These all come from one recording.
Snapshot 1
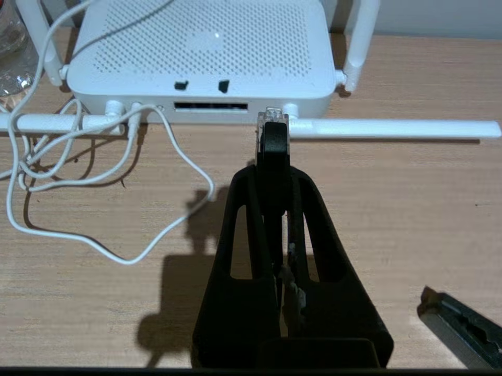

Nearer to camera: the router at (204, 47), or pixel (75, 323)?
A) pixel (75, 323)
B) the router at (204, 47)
A
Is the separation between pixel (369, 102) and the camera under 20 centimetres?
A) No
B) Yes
A
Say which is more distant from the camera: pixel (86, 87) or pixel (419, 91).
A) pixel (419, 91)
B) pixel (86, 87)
A
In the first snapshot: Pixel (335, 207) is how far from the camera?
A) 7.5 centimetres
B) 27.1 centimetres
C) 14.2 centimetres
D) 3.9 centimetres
B
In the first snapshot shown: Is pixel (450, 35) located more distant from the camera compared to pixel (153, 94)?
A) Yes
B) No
A
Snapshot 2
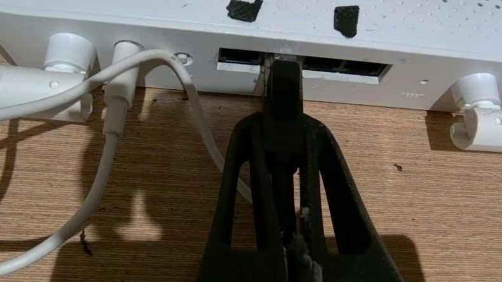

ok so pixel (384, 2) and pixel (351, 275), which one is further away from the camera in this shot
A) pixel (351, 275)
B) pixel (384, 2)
B
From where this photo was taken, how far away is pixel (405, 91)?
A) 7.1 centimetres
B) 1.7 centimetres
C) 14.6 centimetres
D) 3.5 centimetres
C
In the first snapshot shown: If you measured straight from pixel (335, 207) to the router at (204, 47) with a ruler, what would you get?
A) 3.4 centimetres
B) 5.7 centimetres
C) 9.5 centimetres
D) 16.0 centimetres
D
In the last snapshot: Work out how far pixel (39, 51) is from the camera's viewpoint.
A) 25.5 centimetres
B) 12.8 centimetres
B
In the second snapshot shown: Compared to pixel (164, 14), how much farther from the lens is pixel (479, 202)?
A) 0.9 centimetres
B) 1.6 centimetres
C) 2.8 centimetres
C
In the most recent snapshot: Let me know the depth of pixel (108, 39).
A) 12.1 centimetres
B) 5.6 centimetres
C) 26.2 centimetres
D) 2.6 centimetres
A
